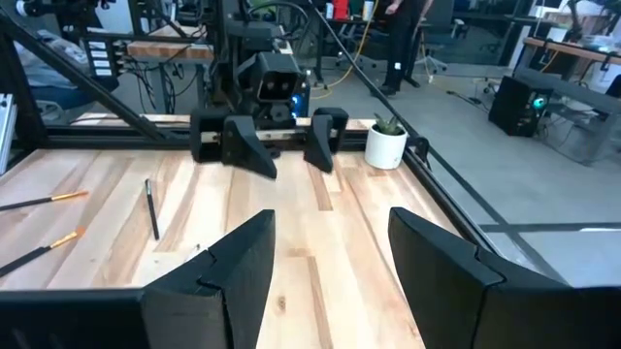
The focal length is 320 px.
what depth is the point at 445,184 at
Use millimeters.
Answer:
2345 mm
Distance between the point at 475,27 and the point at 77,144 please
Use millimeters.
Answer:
5565 mm
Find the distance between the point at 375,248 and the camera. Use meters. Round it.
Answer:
0.44 m
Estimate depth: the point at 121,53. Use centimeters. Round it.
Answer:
159 cm
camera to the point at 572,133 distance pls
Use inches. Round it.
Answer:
124 in
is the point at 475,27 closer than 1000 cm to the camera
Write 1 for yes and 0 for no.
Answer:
1
